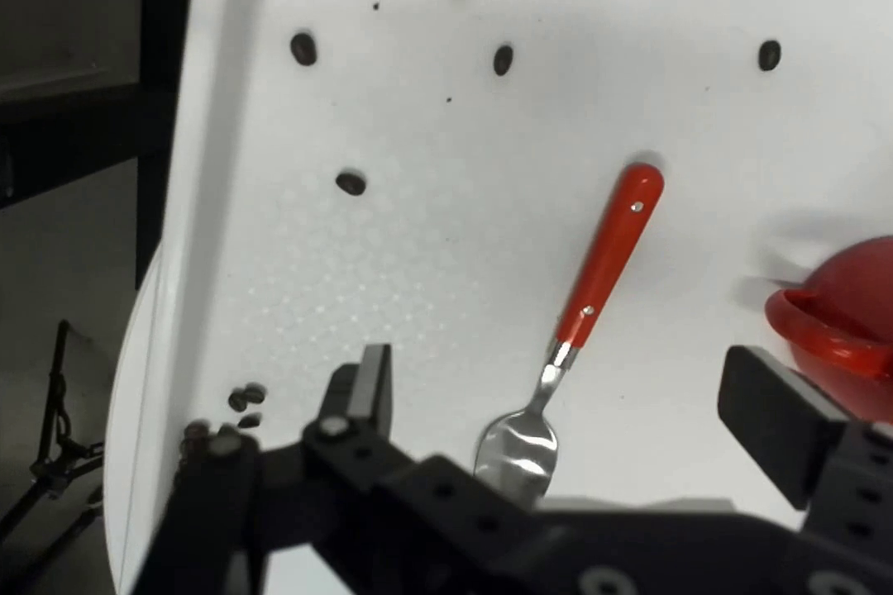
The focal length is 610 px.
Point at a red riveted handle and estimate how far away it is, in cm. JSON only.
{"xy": [639, 188], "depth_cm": 25.7}
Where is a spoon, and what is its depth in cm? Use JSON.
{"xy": [518, 443], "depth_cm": 31.8}
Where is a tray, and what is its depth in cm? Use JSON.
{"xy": [808, 151], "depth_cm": 25.9}
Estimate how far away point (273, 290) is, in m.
0.280
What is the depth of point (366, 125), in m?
0.251
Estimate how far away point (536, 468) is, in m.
0.325
